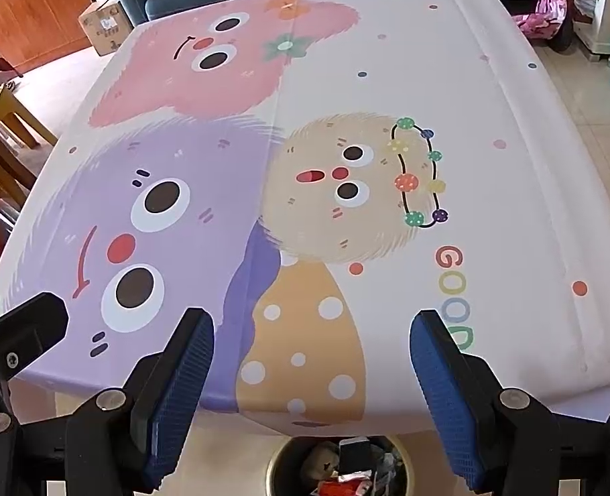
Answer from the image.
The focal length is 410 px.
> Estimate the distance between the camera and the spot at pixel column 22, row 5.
201.7 cm.
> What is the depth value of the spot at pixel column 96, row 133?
50.0 cm.
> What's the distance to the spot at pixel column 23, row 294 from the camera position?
37.2 cm.
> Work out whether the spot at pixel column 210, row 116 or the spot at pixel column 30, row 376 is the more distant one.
The spot at pixel column 210, row 116.
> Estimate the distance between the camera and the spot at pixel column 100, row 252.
37.8 cm.
